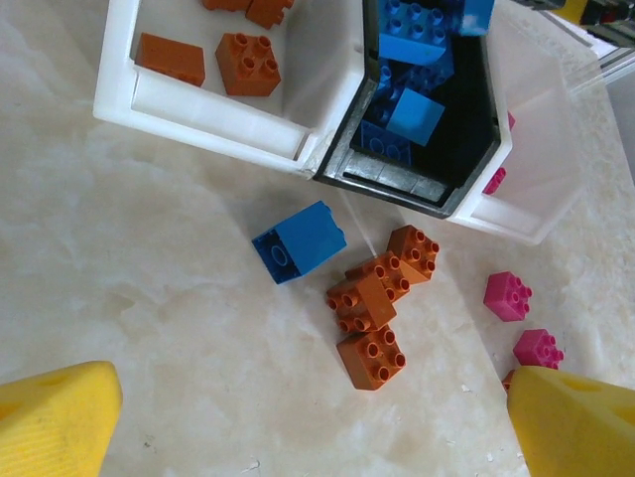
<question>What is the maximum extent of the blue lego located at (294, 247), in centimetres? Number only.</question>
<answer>4.9</answer>
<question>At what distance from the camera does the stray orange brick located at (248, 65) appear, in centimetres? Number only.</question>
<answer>24.2</answer>
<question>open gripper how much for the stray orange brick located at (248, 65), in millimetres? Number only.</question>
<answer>37</answer>
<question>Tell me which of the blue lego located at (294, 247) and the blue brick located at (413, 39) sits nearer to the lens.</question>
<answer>blue lego</answer>
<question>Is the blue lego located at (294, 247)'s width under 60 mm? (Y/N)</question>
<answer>Y</answer>
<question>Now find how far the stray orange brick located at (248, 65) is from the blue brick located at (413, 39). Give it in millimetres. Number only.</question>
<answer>111</answer>
